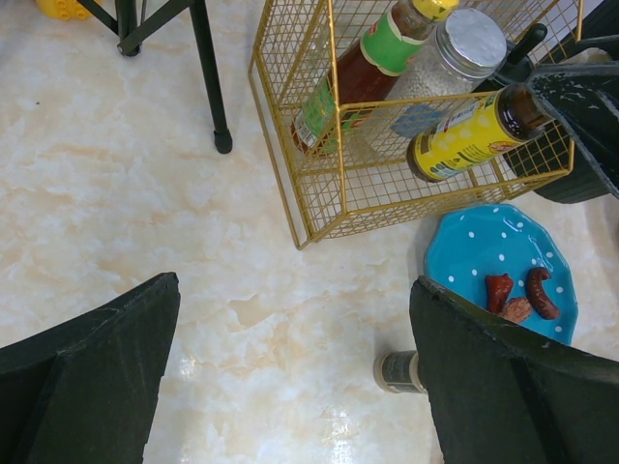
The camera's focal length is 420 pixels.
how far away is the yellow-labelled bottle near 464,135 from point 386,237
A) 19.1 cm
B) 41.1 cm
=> A)
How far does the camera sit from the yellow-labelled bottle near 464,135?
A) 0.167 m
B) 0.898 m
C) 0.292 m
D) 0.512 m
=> C)
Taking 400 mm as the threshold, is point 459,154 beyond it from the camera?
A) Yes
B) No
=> B)
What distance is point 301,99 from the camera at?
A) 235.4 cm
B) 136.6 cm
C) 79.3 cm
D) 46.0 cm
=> D)
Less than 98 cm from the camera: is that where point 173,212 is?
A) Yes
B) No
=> A)
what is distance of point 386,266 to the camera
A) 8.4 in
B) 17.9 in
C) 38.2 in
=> B)
